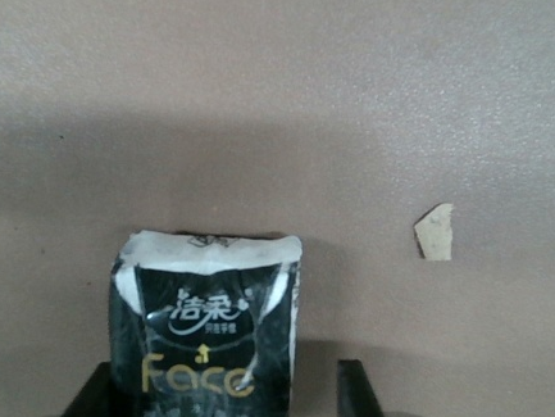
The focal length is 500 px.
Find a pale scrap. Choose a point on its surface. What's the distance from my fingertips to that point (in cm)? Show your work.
Where the fingertips would meet: pixel (230, 380), depth ≈ 16.4 cm
Pale scrap: pixel (433, 231), depth ≈ 15.6 cm
Forward = object depth - fingertip depth = 15.6 - 16.4 = -0.8 cm
Right of the fingertips ≈ 6.4 cm
Down from the fingertips ≈ -5.0 cm
Straight-line distance = √(forward² + right² + down²) = √((-0.8)² + 6.4² + (-5.0)²) = 8.2 cm
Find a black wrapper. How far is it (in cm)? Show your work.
Location: (205, 365)
Edge pixels: (110, 361), (293, 371)
Apparent span = √((293 - 110)² + (371 - 361)²) = 183 px
True span ≈ 4.9 cm
Distance = focal length × true span / apparent span = 500 × 4.9 / 183 = 13.4 cm
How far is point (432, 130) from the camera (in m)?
0.152
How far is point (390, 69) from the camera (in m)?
0.150
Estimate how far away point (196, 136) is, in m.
0.155
